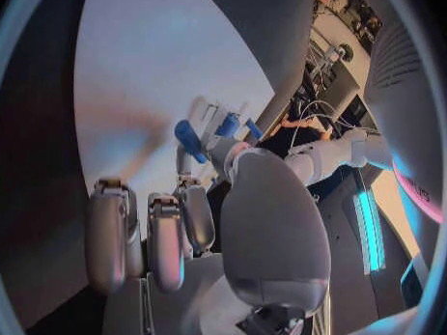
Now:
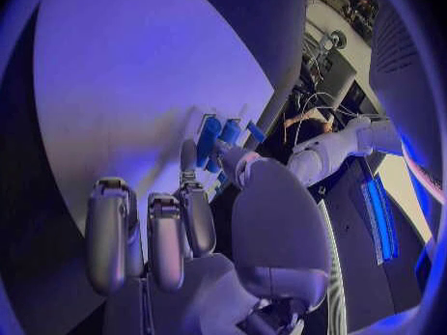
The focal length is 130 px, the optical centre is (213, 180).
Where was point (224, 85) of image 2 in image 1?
[228, 82]
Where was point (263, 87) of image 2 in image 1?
[263, 89]
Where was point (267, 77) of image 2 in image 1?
[269, 80]
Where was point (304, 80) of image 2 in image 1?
[306, 88]
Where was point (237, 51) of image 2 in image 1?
[242, 54]
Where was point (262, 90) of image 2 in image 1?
[262, 91]
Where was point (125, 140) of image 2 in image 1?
[142, 116]
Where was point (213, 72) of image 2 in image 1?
[220, 70]
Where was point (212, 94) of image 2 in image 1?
[217, 88]
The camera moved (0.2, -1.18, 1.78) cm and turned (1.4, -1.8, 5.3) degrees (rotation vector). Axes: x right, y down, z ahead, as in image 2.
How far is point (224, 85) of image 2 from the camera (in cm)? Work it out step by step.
Match in image 1: (228, 82)
Lens distortion: too large to triangulate
Estimated depth ≈ 12.8 cm
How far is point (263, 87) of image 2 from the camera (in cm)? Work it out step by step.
Match in image 1: (263, 89)
Lens distortion: too large to triangulate
Estimated depth ≈ 21.9 cm
